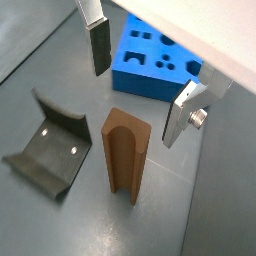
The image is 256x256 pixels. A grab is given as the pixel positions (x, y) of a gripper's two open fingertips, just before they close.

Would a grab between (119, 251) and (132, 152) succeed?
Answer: No

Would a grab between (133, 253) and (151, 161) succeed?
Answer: No

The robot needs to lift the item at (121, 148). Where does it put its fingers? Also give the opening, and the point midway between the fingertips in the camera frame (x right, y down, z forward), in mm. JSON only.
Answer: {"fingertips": [[95, 146], [157, 149]], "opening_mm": 75, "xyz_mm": [1, 18, 189]}

